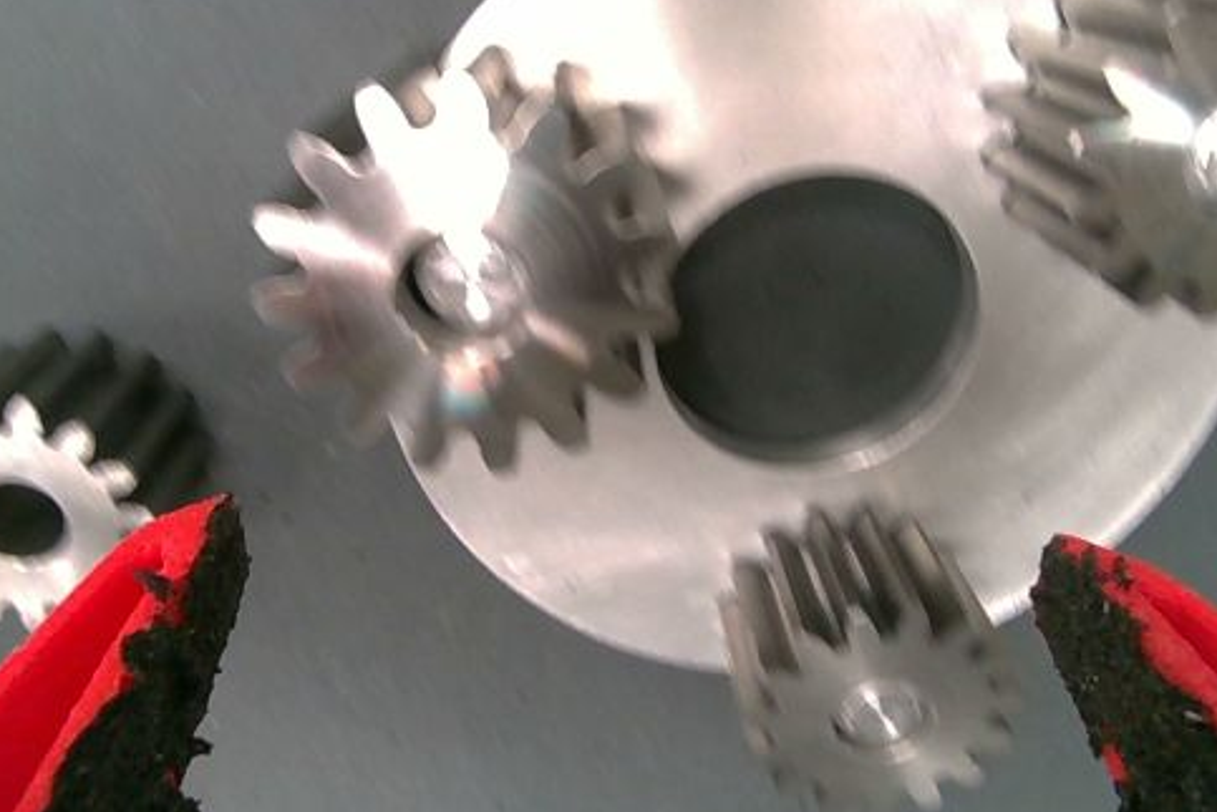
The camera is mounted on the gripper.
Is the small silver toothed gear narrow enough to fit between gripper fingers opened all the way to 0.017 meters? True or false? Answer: False.
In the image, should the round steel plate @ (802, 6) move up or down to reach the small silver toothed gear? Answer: down
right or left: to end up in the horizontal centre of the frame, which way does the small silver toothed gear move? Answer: left
